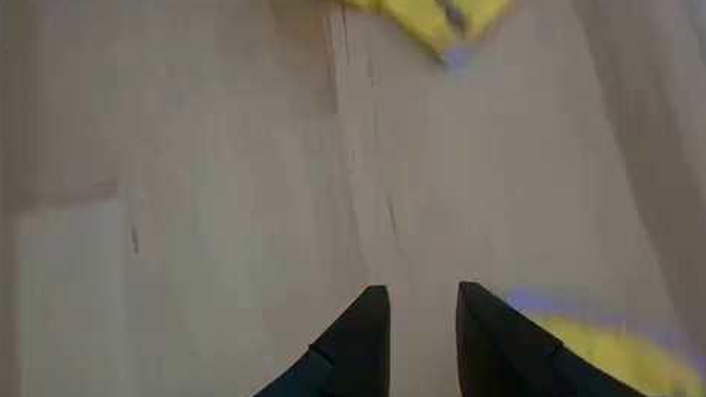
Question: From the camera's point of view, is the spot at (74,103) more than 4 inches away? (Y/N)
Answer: Y.

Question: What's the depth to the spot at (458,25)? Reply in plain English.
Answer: Close to 8.1 inches.

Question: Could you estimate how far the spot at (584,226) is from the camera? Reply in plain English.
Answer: Somewhere near 7.5 inches.

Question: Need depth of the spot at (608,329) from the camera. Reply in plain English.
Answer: The depth is 6.8 inches.

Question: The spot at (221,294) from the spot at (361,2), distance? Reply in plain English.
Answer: About 5.3 inches apart.

